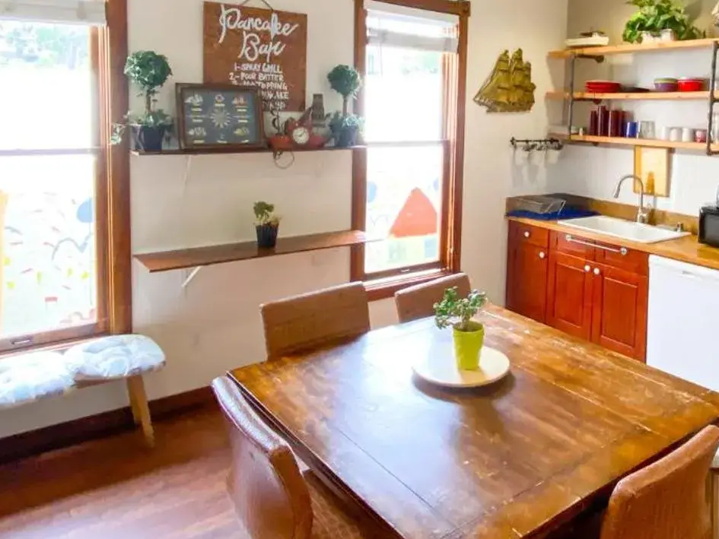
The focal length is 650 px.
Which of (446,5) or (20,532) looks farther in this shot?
(446,5)

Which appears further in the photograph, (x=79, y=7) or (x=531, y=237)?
(x=531, y=237)

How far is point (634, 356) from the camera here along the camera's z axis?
3800 millimetres

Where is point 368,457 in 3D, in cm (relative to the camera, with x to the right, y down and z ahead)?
(5, 48, 186)

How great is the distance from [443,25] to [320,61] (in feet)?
2.98

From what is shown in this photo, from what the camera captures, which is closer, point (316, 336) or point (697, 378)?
point (316, 336)

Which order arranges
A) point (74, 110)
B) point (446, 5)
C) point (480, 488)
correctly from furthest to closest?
point (446, 5) → point (74, 110) → point (480, 488)

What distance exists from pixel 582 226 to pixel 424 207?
1060 mm

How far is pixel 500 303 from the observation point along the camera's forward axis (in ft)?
15.6

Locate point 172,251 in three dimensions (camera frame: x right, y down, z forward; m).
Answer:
(-0.89, -0.13, 3.51)

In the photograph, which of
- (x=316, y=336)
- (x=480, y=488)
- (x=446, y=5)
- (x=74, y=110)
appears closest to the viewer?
(x=480, y=488)

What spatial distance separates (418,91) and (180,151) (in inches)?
61.7

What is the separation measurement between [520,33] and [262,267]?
92.6 inches

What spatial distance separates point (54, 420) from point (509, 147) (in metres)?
3.03

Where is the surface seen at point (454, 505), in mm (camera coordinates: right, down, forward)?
(244, 546, 1639)

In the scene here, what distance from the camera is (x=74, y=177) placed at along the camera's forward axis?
132 inches

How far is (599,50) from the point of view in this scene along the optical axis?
3967 millimetres

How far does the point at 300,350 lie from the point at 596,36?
2956mm

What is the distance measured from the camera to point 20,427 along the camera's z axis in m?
3.44

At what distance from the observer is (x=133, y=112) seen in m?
3.25

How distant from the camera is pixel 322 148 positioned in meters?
3.64

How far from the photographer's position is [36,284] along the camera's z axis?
339cm

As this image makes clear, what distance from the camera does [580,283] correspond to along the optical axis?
404 centimetres
